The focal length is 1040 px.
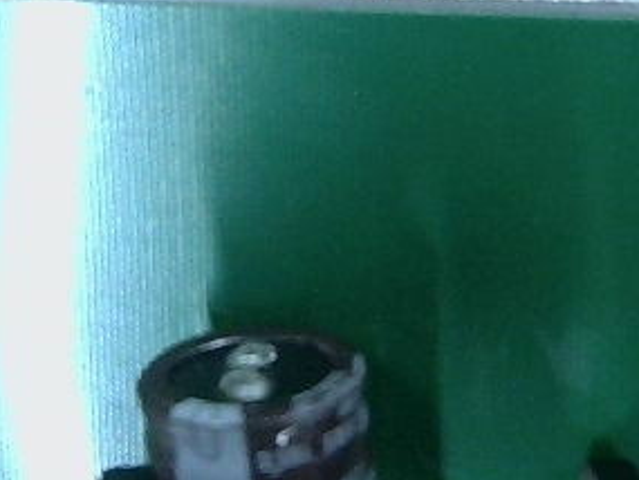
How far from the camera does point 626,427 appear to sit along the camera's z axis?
156mm

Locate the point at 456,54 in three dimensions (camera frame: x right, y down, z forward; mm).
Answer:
(19, -26, 143)

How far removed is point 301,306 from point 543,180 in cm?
4.1

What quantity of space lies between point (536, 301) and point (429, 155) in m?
0.026

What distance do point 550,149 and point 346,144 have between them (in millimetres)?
29

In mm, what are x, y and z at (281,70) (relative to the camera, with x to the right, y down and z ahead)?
(-6, -24, 148)

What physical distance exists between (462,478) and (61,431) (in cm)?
6.4

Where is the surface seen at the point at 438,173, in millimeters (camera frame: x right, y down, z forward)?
(17, -10, 149)

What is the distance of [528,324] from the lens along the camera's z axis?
0.154 metres

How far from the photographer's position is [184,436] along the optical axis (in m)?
0.129

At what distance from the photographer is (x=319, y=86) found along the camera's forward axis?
0.148m

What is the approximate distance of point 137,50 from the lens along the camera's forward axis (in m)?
0.151

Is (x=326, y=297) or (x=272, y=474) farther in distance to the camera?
(x=326, y=297)

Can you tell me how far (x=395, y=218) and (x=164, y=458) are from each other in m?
0.047

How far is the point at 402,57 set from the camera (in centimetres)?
14.5

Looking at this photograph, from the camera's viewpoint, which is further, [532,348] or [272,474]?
[532,348]

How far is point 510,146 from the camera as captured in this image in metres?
0.146

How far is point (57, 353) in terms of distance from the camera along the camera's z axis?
0.550 ft

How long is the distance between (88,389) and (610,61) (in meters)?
0.095

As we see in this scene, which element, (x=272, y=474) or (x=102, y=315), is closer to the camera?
(x=272, y=474)

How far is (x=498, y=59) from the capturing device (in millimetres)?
143
